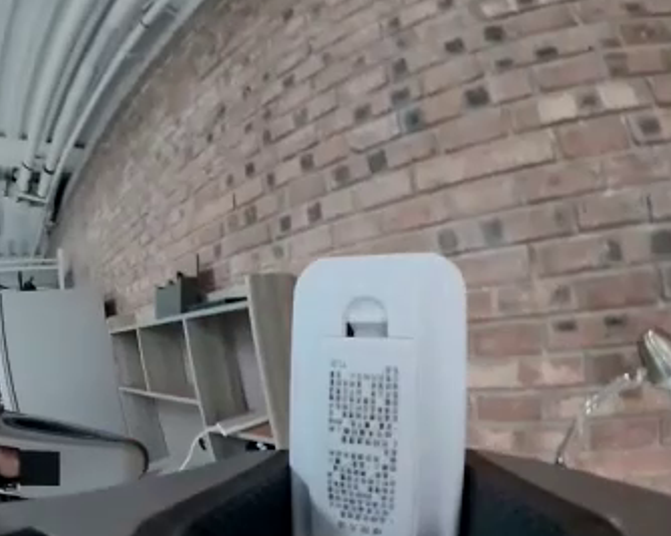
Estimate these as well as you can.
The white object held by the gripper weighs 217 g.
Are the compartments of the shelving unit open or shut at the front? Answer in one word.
Open
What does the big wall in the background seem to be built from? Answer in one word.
Brick
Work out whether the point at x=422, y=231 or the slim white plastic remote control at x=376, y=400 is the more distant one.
The point at x=422, y=231.
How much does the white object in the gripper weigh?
The white object in the gripper weighs 217 g.
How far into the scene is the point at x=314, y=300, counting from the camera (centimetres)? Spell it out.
Eight centimetres.
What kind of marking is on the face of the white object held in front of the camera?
It has rows of small dark marks that look like blurry printed text.
